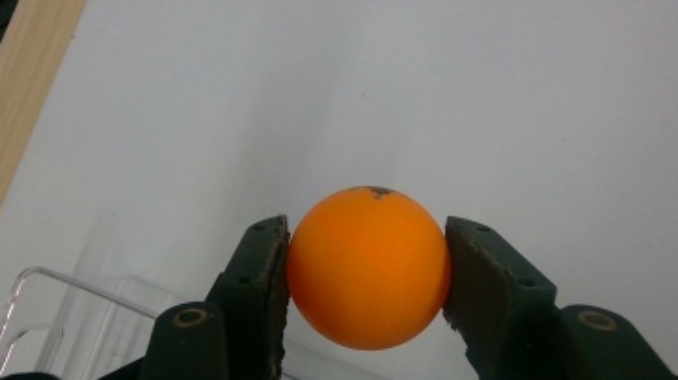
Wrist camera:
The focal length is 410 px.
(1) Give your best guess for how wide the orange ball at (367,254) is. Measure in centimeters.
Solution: 3.3 cm
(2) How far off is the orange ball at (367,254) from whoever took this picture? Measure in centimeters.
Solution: 7.7 cm
